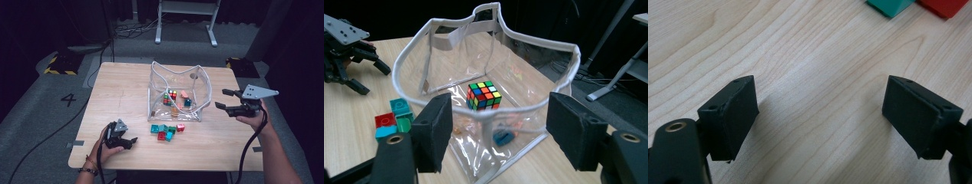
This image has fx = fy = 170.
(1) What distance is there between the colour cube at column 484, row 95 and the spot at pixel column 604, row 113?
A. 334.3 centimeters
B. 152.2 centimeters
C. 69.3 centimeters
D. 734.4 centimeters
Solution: B
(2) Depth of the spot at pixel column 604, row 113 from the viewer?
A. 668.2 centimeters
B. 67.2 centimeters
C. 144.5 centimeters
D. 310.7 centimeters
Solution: C
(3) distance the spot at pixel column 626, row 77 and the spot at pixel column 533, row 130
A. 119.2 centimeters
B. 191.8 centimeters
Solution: B
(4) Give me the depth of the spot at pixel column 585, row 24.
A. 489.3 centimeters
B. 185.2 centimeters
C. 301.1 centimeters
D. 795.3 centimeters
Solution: B
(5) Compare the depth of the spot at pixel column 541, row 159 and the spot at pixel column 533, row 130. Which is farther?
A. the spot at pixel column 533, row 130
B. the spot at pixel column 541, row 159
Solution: A
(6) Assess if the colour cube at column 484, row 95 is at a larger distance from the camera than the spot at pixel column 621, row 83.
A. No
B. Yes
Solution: A
